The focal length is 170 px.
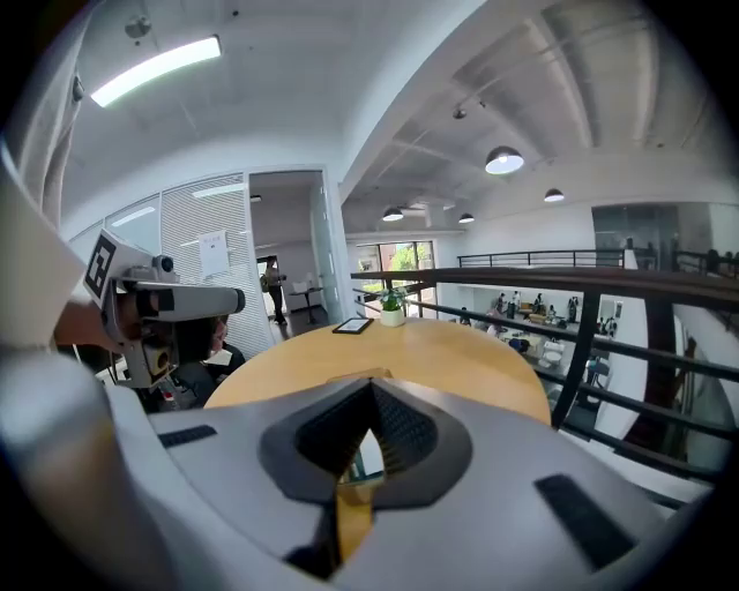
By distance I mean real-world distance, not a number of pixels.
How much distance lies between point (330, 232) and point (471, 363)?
1346 mm

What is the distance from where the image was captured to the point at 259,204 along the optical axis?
7.930 ft

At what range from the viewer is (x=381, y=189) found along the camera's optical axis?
10.672ft

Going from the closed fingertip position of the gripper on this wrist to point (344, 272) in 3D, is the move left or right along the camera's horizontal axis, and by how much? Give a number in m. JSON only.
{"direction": "left", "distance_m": 0.213}

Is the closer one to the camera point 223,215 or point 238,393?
point 238,393

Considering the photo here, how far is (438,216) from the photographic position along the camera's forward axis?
299.5 centimetres

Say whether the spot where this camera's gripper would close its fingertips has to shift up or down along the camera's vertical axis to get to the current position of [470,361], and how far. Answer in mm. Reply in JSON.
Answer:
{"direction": "down", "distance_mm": 86}

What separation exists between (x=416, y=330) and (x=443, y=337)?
0.097 m

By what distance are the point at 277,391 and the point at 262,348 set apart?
1.207 metres

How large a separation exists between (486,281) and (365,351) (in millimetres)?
409

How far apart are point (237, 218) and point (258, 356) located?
1187mm

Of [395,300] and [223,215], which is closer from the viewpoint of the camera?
[395,300]

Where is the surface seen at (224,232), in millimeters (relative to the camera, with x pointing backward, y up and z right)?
(-1050, 468, -1107)

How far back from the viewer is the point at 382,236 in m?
3.666

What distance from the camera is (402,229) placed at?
3.804 meters

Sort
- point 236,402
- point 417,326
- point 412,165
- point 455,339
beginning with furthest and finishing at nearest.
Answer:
point 412,165 → point 417,326 → point 455,339 → point 236,402

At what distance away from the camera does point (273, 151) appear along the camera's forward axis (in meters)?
1.074

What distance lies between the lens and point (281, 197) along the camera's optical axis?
2537mm

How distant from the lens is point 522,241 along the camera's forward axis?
10.104 feet

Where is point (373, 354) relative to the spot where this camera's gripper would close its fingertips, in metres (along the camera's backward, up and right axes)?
(-0.311, -0.098, 0.014)

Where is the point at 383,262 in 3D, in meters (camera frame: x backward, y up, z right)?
(-4.228, 0.780, 0.326)

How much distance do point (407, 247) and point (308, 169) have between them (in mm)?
3553

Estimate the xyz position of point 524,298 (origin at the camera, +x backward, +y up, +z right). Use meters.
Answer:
(-4.400, -0.131, 4.825)

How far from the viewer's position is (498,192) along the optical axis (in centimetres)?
318.4

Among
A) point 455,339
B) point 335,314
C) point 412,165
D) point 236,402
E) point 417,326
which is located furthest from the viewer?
point 412,165

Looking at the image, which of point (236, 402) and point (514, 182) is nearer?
point (236, 402)

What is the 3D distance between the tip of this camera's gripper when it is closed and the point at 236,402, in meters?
0.349
